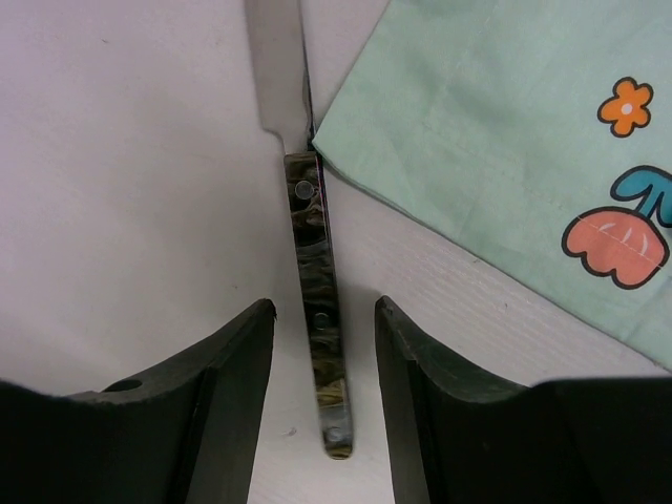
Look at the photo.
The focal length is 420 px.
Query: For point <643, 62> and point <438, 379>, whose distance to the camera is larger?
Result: Point <643, 62>
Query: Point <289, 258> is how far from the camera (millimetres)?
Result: 149 mm
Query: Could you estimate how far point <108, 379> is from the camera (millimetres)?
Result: 172 mm
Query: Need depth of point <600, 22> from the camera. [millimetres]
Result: 120 mm
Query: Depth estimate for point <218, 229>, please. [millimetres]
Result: 150 mm
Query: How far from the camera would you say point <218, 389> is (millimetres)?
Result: 87 mm
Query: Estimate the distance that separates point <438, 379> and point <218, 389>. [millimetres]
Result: 45 mm
